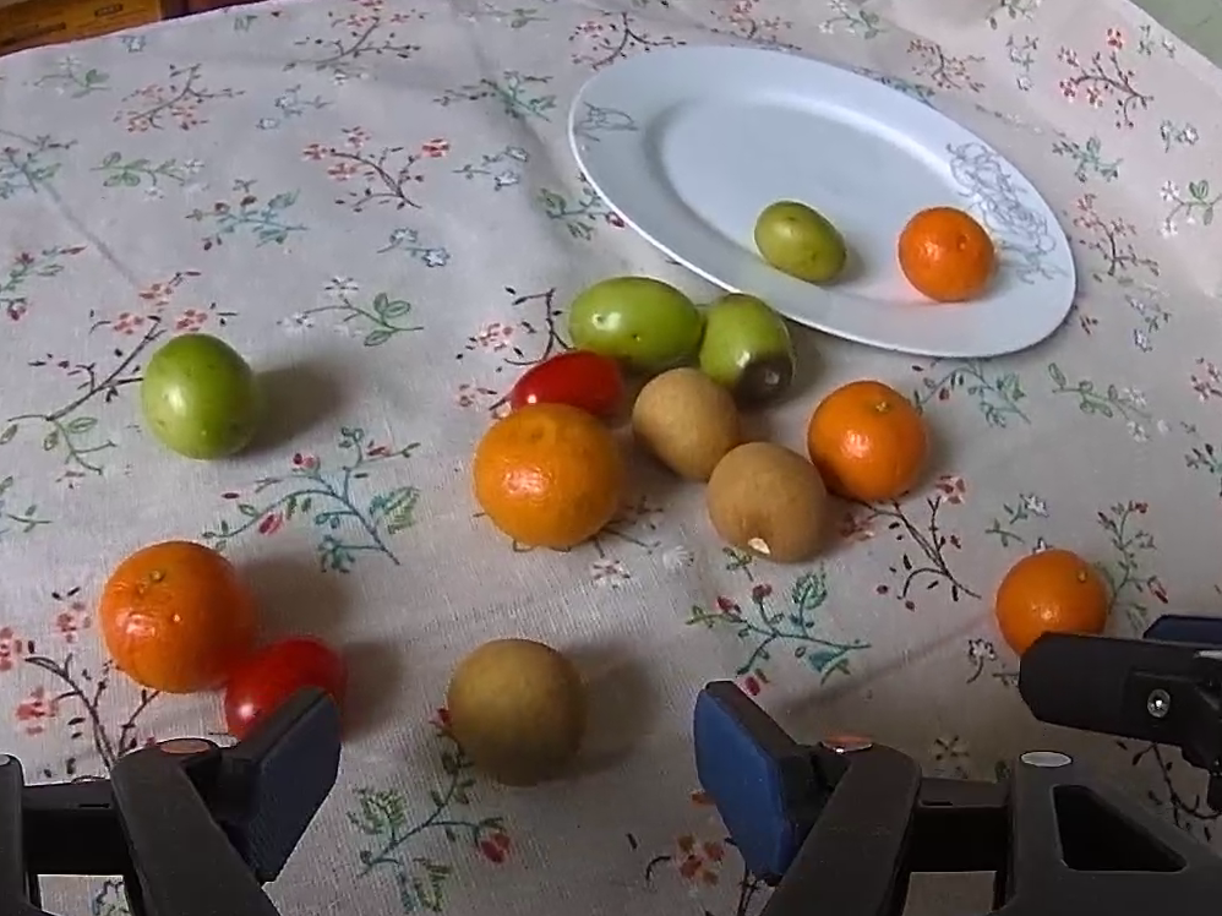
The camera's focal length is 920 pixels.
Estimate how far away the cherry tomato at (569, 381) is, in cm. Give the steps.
Real span ~ 2.6 cm
Edges: (523, 375), (623, 388)
Span in pixels = sqrt((623 - 523)**2 + (388 - 375)**2) = 101 px
Depth = focal length * real span / span in pixels = 920 * 2.6 / 101 = 23.7 cm
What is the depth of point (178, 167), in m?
0.309
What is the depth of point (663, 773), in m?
0.181
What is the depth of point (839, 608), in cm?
21.1
